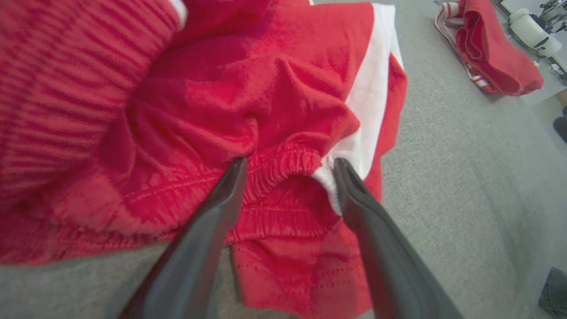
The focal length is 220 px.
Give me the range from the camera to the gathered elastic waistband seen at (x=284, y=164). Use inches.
3.7
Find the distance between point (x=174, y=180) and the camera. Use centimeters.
8.7
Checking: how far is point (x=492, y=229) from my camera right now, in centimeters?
17.1
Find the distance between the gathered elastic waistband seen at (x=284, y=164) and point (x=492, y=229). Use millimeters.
197
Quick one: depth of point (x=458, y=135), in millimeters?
201
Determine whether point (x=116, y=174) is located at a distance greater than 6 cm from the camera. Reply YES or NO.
YES
